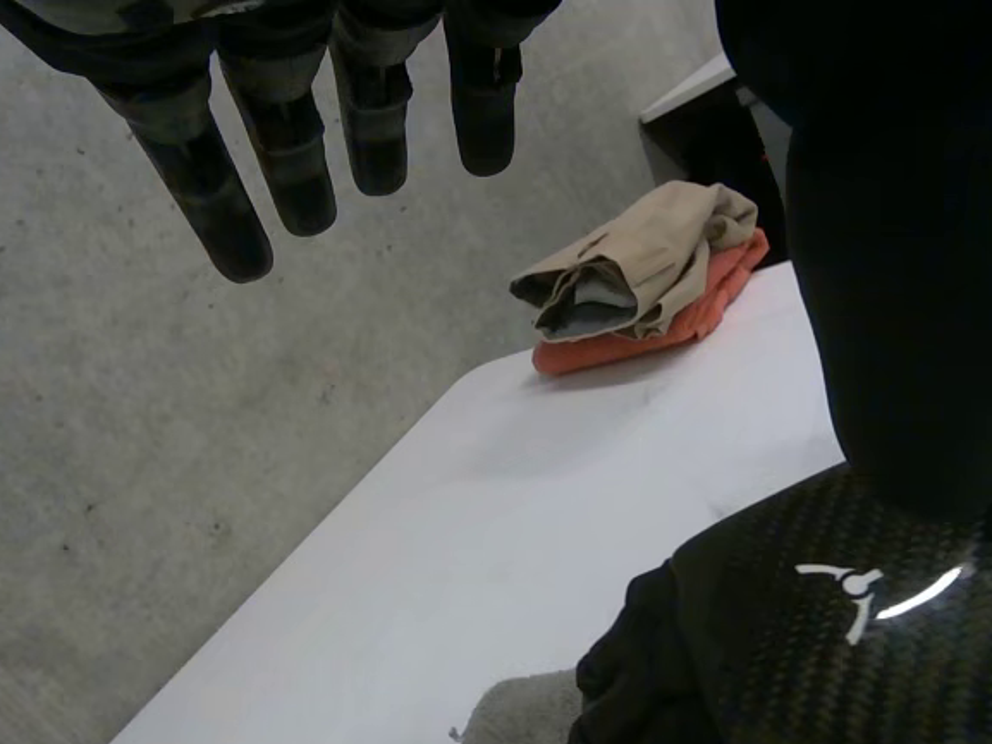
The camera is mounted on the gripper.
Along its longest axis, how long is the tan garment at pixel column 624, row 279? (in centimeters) Roughly 24.4 cm at its longest.
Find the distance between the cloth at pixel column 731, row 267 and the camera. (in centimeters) 66.5 cm or so.
